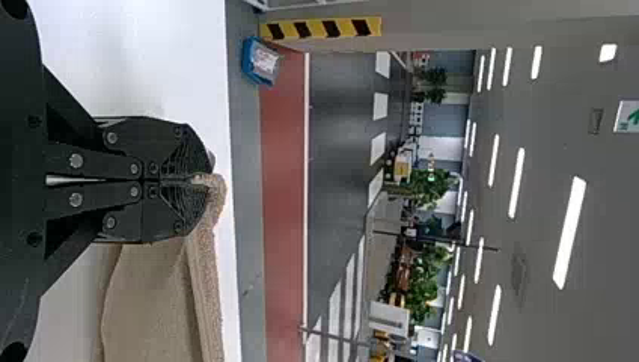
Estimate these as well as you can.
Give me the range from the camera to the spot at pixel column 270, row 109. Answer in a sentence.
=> In camera coordinates, the spot at pixel column 270, row 109 has a depth of 2.42 metres.
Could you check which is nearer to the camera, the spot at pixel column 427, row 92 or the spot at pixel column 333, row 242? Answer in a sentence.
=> In the depth comparison of the spot at pixel column 427, row 92 and the spot at pixel column 333, row 242, the closer one is the spot at pixel column 333, row 242.
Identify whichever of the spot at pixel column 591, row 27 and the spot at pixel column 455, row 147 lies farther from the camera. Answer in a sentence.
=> Between the spot at pixel column 591, row 27 and the spot at pixel column 455, row 147, the greater distance from the camera belongs to the spot at pixel column 455, row 147.
